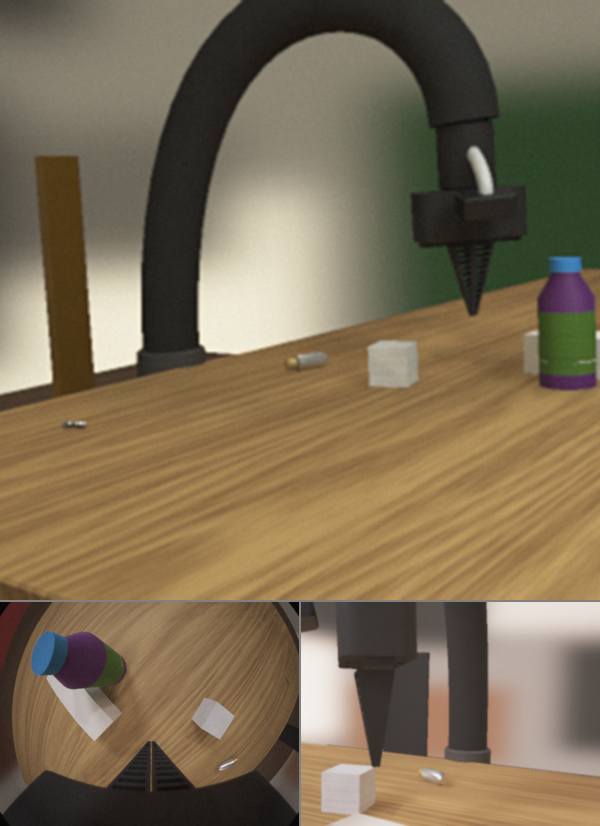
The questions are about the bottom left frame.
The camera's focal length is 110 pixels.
Input: Operator question: is the plug to the gripper's left in this view?
Output: no
Input: Operator question: is the block seen at (213,717) to the gripper's left in this view?
Output: no
Input: Which vertical way does the arm shift, in its camera's picture, to aim straight at the block seen at (213,717)?
Output: up
Input: What's the approach distance from the fingertips to the block seen at (213,717) (centimetres)?
Output: approx. 1.9 cm
Input: fingertips to the plug, forward component along the tool axis only (centimetres)?
Output: approx. 4.8 cm
Input: in my own camera frame should I move up or down so I'm pointing straight at the plug
Output: down
